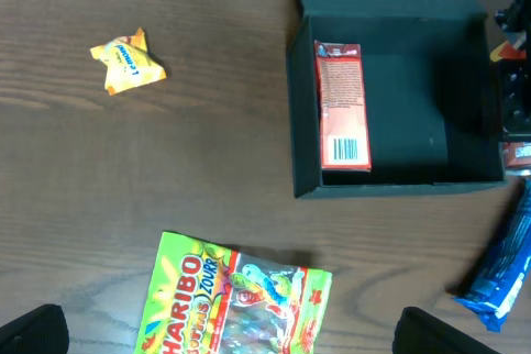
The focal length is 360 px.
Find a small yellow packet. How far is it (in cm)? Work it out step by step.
Pixel: (126, 61)
Edge pixels: (118, 38), (138, 87)
Size in the image = sqrt((138 - 118)^2 + (87 - 38)^2) = 53 px
Physical size ≈ 5.9 cm
Distance = focal length * physical size / size in the image = 360 * 5.9 / 53 = 40.1 cm
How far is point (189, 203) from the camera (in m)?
0.405
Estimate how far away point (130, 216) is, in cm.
39.8
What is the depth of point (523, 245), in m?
0.391
